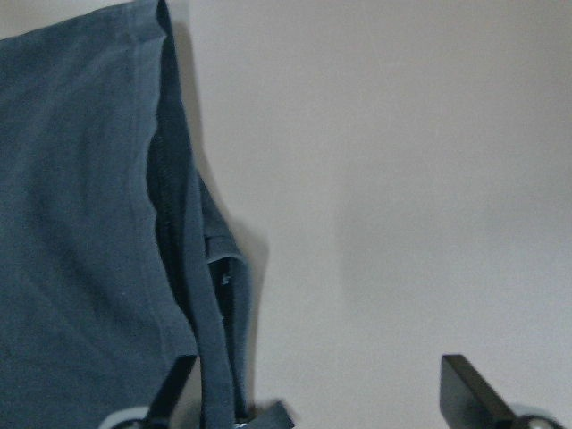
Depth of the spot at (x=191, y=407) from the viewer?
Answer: 12.2 centimeters.
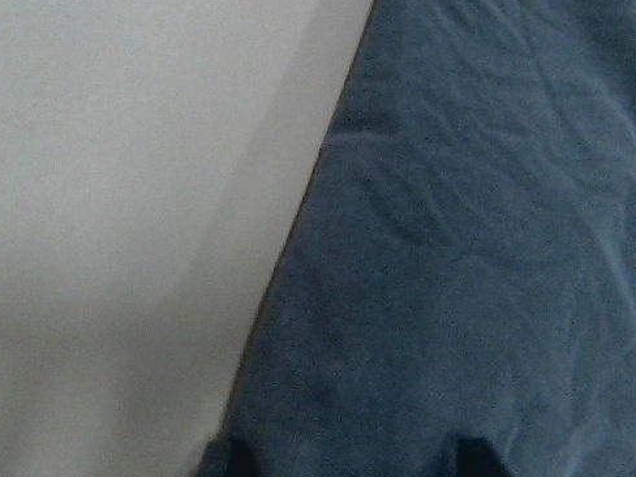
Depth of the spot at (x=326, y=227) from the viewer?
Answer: 16.4 centimeters.
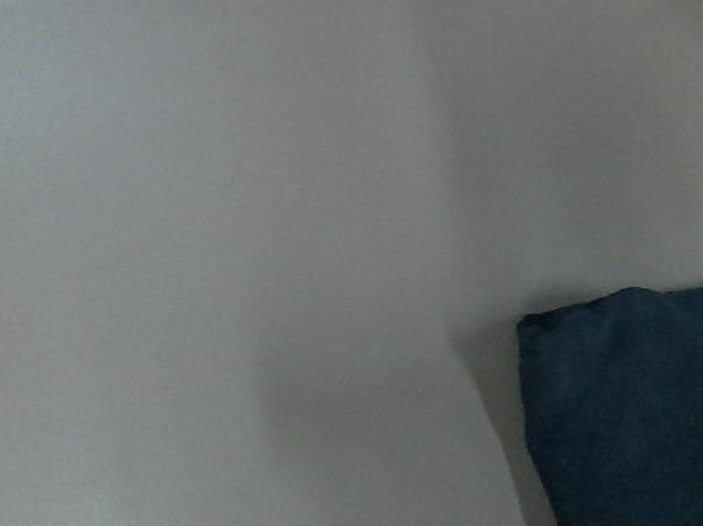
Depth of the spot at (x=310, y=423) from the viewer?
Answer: 24.9 centimeters.
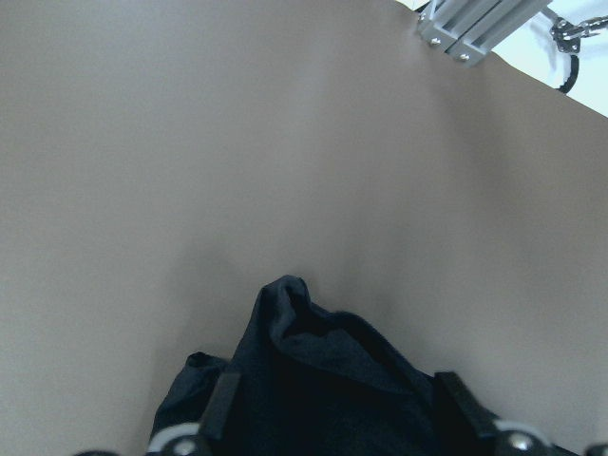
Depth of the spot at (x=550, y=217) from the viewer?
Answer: 38.9 centimeters.
